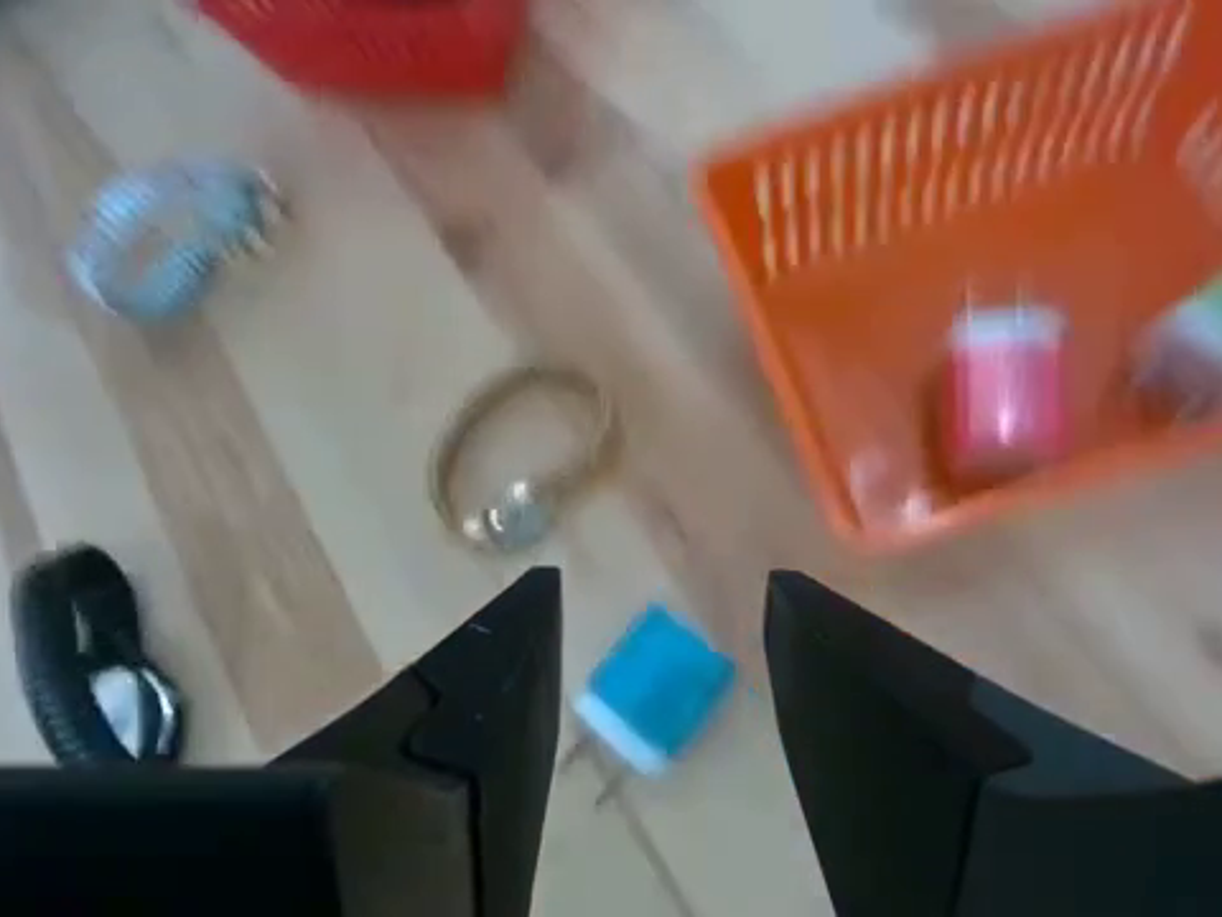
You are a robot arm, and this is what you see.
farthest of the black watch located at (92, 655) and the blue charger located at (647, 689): The black watch
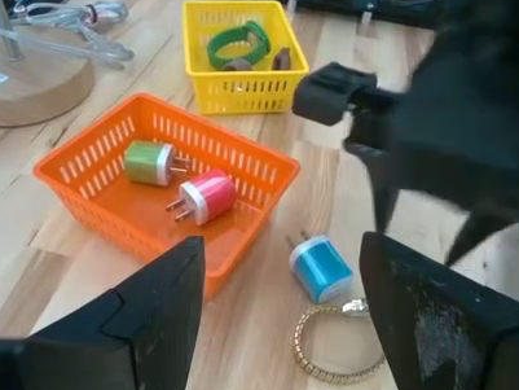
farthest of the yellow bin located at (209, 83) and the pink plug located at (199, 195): The yellow bin
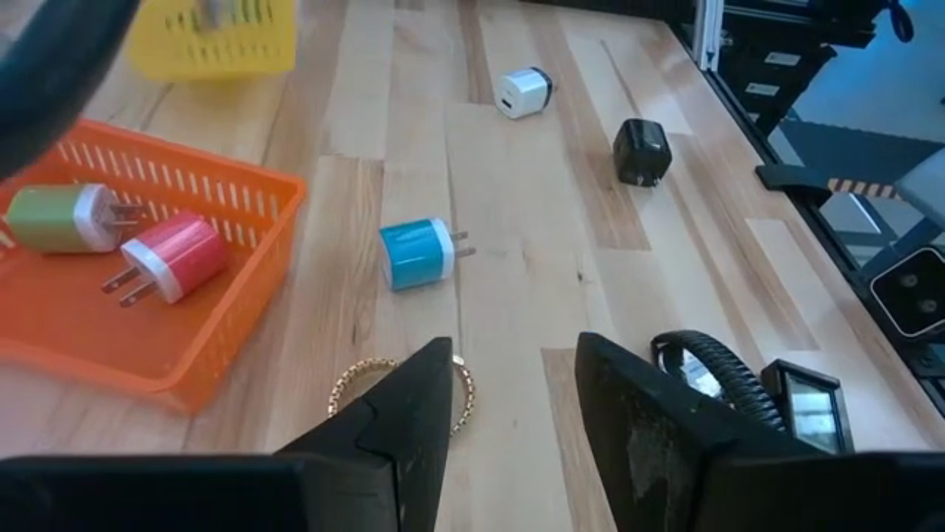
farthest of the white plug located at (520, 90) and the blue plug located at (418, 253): The white plug
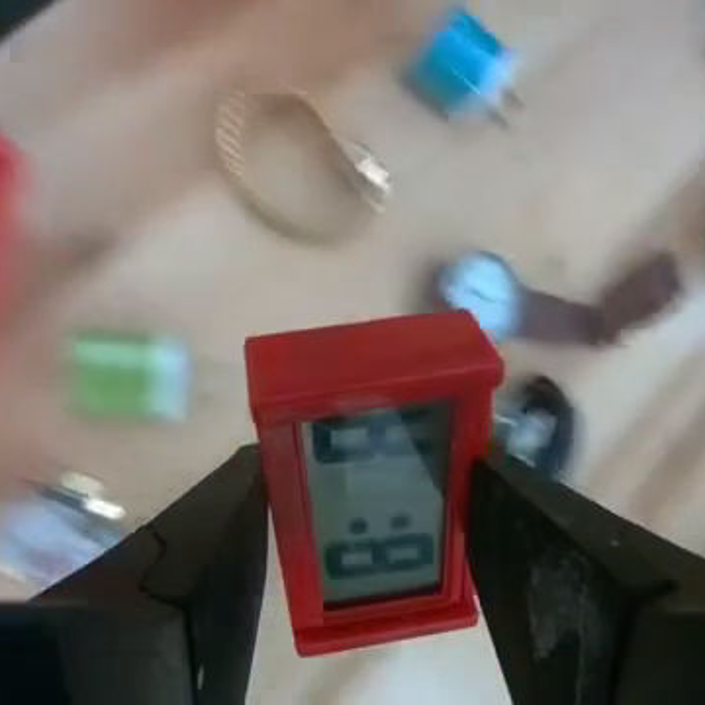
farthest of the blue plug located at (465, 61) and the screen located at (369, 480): The blue plug
